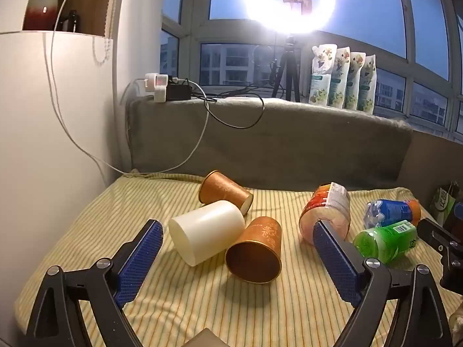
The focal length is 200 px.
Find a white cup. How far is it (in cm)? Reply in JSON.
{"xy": [206, 231], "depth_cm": 24.7}
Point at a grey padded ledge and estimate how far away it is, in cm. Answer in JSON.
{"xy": [274, 138], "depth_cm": 48.1}
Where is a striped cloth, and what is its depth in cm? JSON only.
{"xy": [209, 308], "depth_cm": 19.6}
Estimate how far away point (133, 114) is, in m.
0.48
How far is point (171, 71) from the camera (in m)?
1.04
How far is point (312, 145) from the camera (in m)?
0.48
